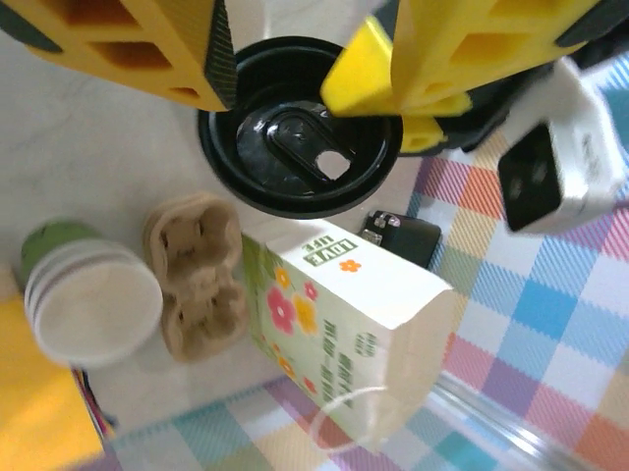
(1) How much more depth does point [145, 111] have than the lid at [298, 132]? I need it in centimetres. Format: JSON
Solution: {"estimate_cm": 21.6}
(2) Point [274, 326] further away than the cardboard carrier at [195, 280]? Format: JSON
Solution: {"estimate": true}
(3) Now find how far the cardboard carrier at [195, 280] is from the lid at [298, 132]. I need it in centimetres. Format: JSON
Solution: {"estimate_cm": 30.6}
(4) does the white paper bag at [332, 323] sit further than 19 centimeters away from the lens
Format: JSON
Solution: {"estimate": true}
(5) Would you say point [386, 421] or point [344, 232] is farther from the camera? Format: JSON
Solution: {"estimate": "point [344, 232]"}
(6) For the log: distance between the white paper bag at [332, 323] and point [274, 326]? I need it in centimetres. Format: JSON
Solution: {"estimate_cm": 13.4}
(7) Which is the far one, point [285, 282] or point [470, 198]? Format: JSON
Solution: {"estimate": "point [470, 198]"}
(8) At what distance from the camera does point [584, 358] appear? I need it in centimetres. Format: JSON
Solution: {"estimate_cm": 66.3}
